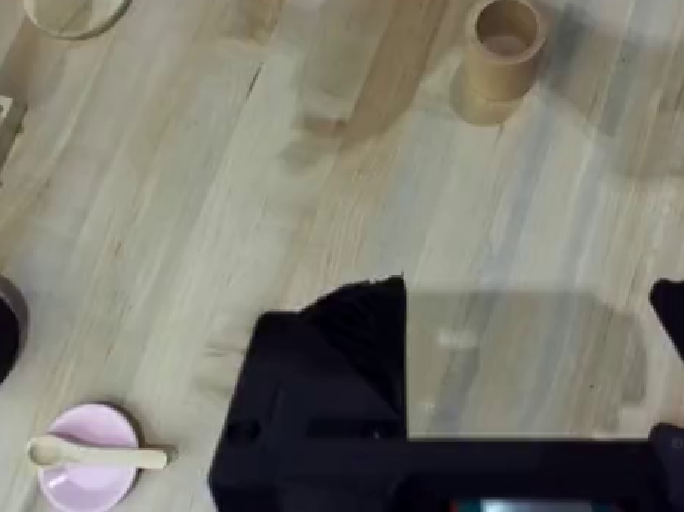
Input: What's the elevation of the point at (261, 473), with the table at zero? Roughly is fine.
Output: 13 inches
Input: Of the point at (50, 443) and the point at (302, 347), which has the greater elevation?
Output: the point at (302, 347)
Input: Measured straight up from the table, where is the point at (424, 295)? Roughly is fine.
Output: 0 inches
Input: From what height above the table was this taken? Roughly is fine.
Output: 16 inches
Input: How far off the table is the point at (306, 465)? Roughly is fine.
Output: 13 inches
